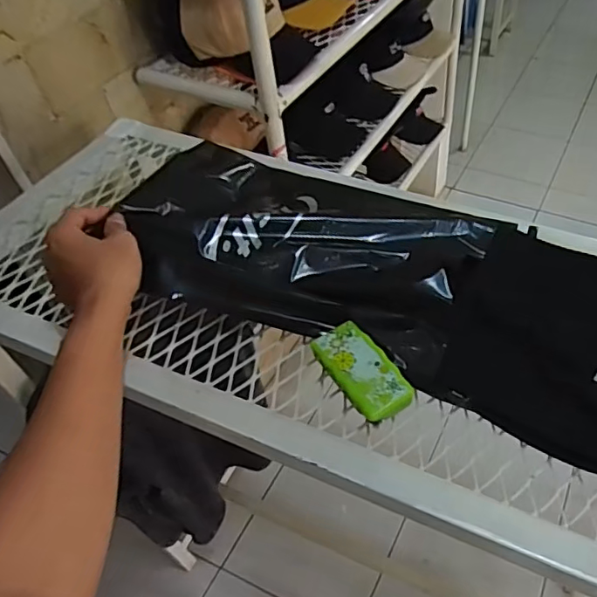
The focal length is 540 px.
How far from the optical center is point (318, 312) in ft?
1.868

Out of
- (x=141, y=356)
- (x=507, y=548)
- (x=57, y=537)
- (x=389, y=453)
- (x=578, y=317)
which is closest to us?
(x=57, y=537)

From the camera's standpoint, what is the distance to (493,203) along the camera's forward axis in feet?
7.760

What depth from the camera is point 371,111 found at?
4.453ft

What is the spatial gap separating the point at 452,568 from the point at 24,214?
1248 mm

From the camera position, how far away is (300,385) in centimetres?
53.7

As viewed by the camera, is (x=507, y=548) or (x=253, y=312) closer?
(x=507, y=548)

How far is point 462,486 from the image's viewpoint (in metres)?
0.439

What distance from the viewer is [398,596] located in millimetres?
1336

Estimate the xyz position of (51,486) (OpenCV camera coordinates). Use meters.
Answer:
(-0.157, 0.123, 0.371)

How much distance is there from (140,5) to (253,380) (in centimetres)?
75.7

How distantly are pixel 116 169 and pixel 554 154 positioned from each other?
2212 mm

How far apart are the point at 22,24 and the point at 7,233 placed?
30.0 centimetres

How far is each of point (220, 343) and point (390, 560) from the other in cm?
108.2

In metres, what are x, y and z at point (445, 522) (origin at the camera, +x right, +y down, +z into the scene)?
(0.122, 0.186, 0.427)

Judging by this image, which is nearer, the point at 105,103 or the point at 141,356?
the point at 141,356

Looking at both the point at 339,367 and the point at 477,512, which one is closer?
the point at 477,512

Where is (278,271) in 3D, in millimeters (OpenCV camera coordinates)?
(-18, -27, 595)

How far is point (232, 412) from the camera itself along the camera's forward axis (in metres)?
0.517

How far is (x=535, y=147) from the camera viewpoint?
2.481m

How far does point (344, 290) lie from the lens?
0.575 meters

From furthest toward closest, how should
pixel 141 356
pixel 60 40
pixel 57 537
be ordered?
pixel 60 40 → pixel 141 356 → pixel 57 537

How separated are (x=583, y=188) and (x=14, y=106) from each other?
2212mm
